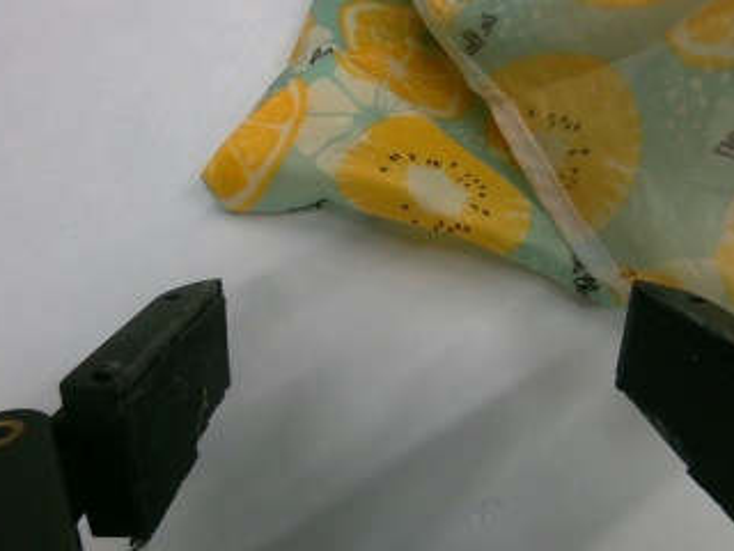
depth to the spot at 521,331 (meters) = 0.13
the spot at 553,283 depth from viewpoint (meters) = 0.14
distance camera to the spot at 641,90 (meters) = 0.10
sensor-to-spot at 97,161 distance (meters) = 0.15
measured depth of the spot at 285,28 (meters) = 0.18
